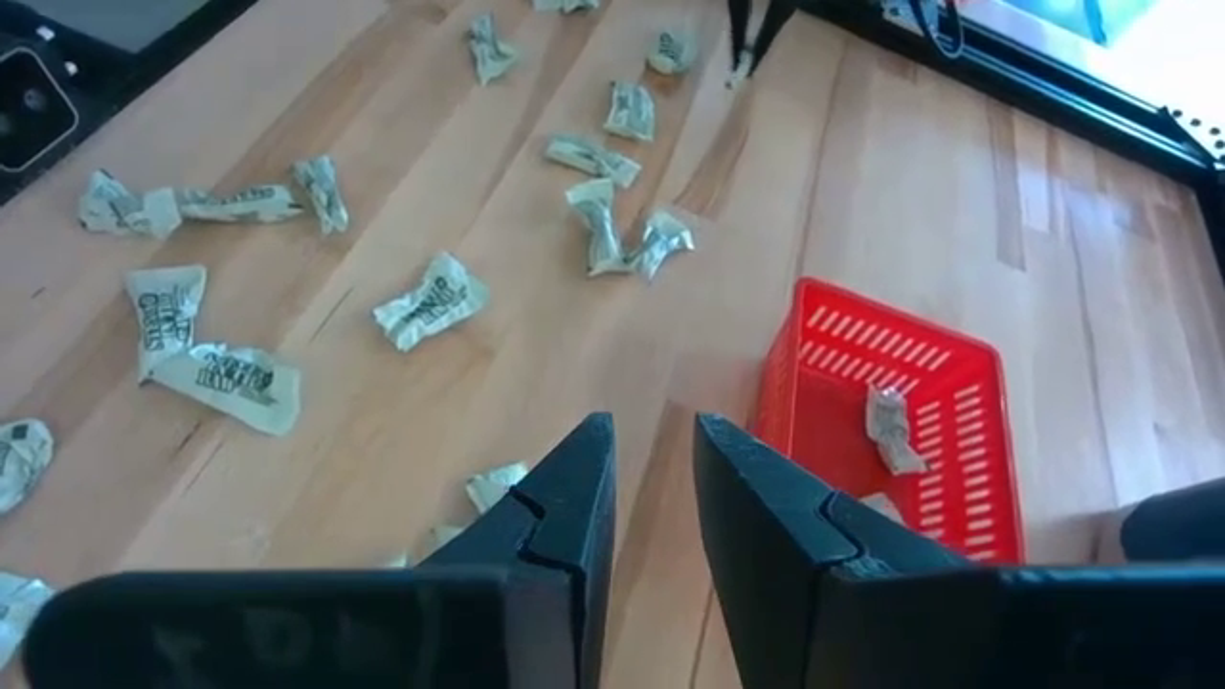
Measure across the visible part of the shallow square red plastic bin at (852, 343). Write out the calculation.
Real size ~ 8.7 cm
Edge pixels: (881, 490), (947, 331)
Apparent size = sqrt((947 - 881)**2 + (490 - 331)**2) = 172 px
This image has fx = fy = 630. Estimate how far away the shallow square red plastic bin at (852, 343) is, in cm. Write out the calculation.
Distance from the camera = focal length * real size / apparent size = 630 * 8.7 / 172 = 31.9 cm
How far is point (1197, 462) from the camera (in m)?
0.39
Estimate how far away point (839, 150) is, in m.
0.45
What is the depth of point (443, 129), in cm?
36.6
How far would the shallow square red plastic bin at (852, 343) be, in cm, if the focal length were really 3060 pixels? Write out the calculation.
Distance from the camera = focal length * real size / apparent size = 3060 * 8.7 / 172 = 154.8 cm
